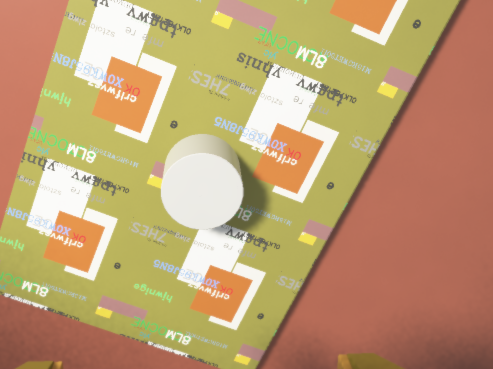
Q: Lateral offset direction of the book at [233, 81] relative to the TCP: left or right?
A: Right, I think.
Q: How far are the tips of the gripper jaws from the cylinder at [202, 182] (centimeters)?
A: It measures 11.9 cm.
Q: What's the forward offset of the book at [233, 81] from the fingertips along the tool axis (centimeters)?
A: That'd be 14.5 cm.
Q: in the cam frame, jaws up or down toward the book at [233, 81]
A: Move the hand up.
